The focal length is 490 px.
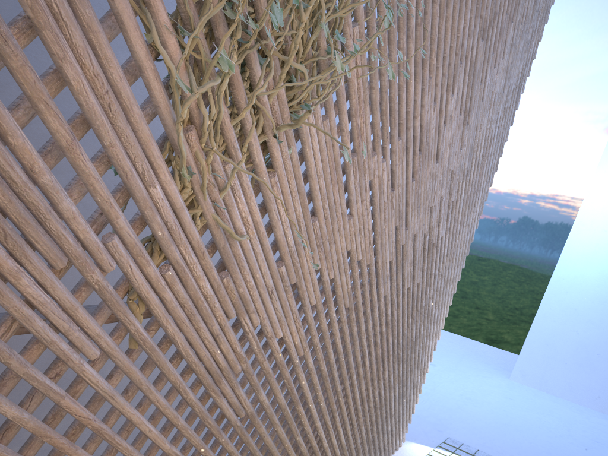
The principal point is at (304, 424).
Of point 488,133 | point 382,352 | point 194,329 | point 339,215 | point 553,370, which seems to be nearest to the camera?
point 194,329

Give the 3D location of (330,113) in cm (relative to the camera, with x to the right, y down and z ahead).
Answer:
(8, -99, 156)

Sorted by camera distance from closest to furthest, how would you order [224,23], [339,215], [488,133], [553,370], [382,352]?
[224,23] → [339,215] → [382,352] → [488,133] → [553,370]

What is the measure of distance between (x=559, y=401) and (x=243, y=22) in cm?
815

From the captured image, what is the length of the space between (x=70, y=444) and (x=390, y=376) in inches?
107

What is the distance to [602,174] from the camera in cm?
722

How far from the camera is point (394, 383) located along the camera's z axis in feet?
12.4

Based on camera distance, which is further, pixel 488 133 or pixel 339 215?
pixel 488 133

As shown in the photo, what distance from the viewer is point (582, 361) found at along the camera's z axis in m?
7.92

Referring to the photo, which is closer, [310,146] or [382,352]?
[310,146]

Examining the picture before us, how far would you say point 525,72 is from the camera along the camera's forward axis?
3.63 meters

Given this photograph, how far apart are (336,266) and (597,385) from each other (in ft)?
24.5

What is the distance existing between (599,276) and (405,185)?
6.60m

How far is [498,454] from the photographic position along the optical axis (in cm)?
542

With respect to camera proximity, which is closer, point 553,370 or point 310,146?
point 310,146

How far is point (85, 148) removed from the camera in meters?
2.31

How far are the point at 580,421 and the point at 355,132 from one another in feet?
22.4

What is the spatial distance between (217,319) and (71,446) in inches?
22.1

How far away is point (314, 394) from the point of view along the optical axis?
8.22 ft

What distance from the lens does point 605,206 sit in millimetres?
7275

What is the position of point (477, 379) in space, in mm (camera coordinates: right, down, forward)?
(2909, -759, 8184)

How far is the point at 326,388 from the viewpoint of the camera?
2495 millimetres

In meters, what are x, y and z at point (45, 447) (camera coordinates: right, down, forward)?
(-1.47, 0.13, 2.79)
